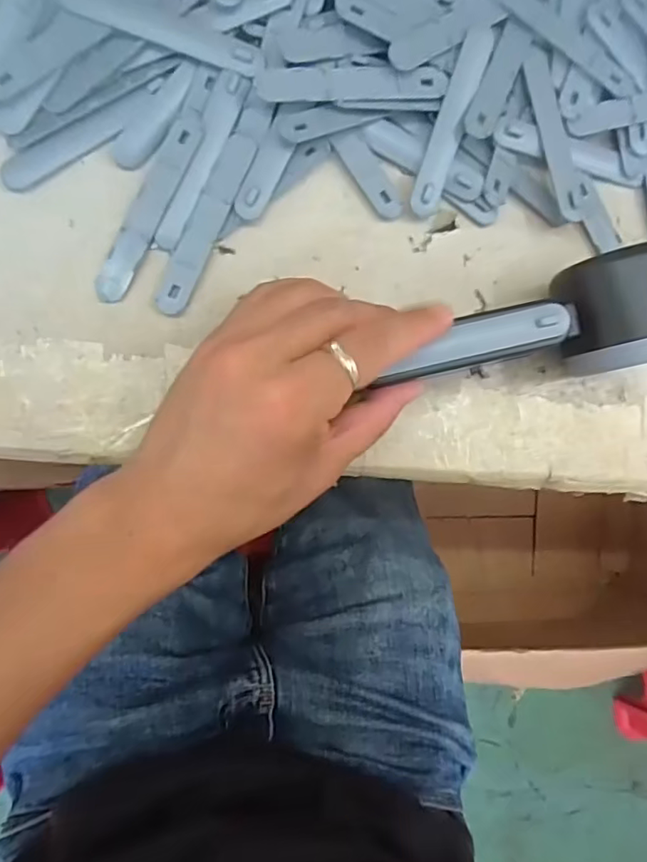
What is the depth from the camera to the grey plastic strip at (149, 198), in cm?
26.7
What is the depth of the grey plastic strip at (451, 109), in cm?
28.1
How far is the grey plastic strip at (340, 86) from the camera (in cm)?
27.2
